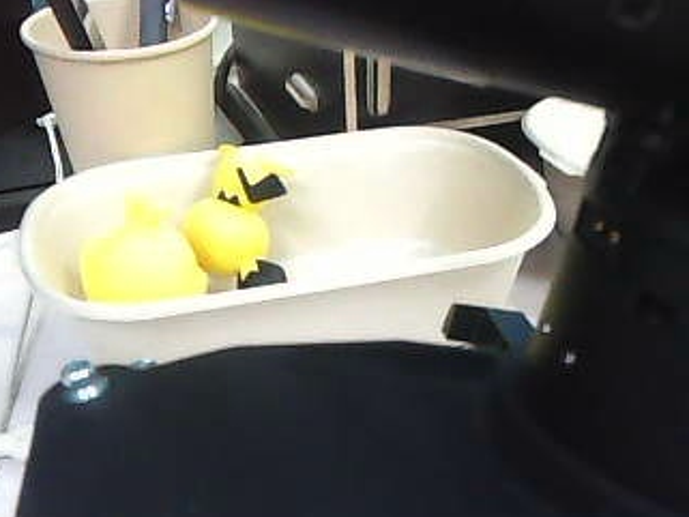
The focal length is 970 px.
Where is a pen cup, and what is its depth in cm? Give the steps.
Location: (129, 97)
Endpoints: (45, 90), (210, 62)
Size in the image = sqrt((210 - 45)^2 + (90 - 62)^2) = 167 px
Real size: about 6.3 cm
Depth = focal length * real size / size in the image = 970 * 6.3 / 167 = 36.6 cm
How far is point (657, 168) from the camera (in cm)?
11.9
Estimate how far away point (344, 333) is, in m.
0.330
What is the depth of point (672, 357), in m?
0.119
